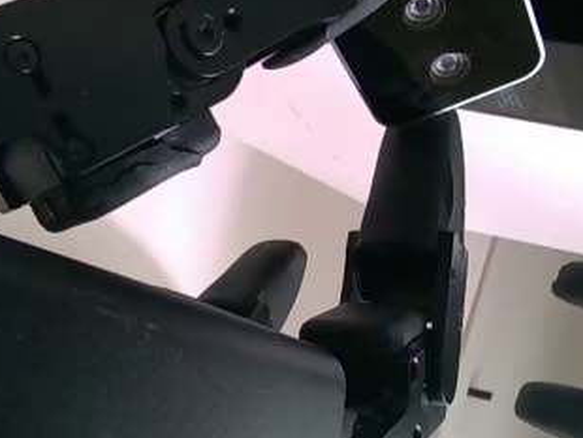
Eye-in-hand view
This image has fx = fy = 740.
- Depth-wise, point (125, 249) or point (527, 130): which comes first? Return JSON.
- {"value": "point (527, 130)"}
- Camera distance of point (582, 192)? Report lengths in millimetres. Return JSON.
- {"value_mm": 600}
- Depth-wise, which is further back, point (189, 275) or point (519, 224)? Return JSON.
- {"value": "point (189, 275)"}
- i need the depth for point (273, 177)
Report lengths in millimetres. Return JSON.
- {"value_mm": 1113}
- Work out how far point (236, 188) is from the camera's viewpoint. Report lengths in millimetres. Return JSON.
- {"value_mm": 1096}
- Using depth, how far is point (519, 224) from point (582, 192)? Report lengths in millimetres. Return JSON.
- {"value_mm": 236}
